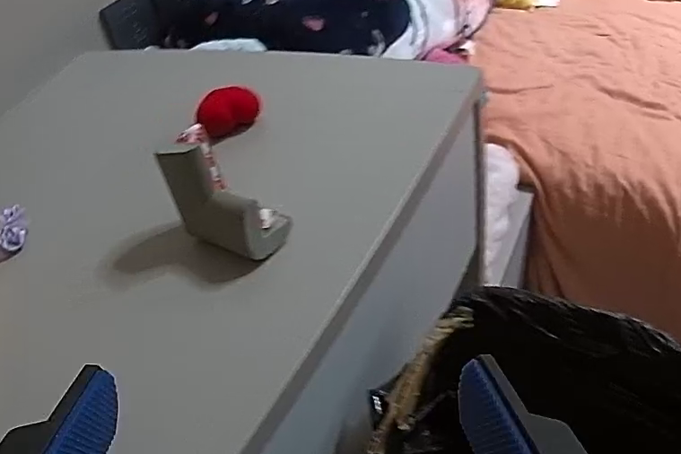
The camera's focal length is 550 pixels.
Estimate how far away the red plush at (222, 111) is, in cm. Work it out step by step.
Physical size ≈ 4.7 cm
Edge pixels: (198, 122), (258, 96)
Size in the image = √((258 - 198)² + (122 - 96)²) = 65 px
Depth = focal length × physical size / size in the image = 550 × 4.7 / 65 = 39.8 cm
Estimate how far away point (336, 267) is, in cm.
27.4
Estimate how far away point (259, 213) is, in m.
0.273
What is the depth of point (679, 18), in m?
0.963
